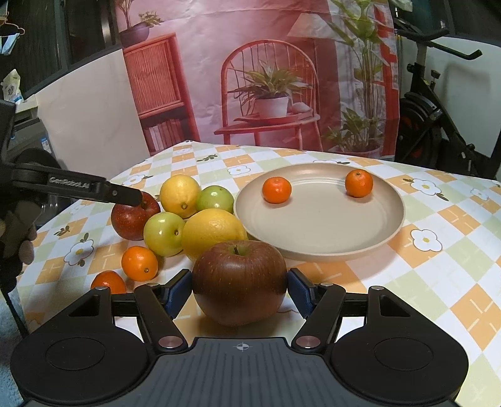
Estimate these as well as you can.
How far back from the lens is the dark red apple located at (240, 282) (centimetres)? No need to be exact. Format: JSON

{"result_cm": 12}

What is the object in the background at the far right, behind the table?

It is a black exercise bike.

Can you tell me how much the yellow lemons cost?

I can't tell from the photo.

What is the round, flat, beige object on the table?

It is a plate.

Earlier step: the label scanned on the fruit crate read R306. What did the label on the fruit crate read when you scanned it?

It read R306.

